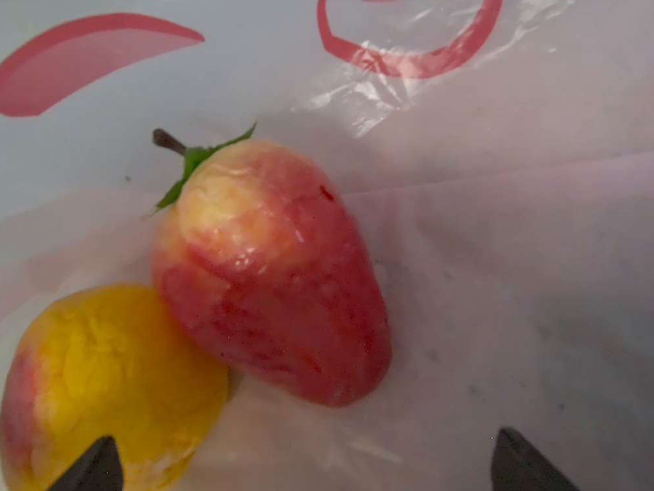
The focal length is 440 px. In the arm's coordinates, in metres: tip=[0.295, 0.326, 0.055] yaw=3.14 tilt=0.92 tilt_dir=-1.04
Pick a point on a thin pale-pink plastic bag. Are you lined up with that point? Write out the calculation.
Thin pale-pink plastic bag: at (613, 301)
Going straight down, the gripper lands at: (372, 424)
Gap right in the image ≈ 0.062 m
Gap up in the image ≈ 0.029 m
Image right, in the arm's axes = (cos(yaw), sin(yaw)) = (cos(3.14), sin(3.14)) = (-1.000, 0.002)
Image up, in the arm's axes = (-sin(yaw), cos(yaw)) = (-0.002, -1.000)
Move = gap right × image right + gap up × image up = 0.062 × (-1.000, 0.002) + 0.029 × (-0.002, -1.000) = (-0.062, -0.029) m
Goal = tip + move = (0.295, 0.326) + (-0.062, -0.029) = (0.233, 0.297) m
Length of the move = √((-0.062)² + (-0.029)²) = 0.068 m
Lined up (within 0.02 m)? 0.068 ≥ 0.02, so no
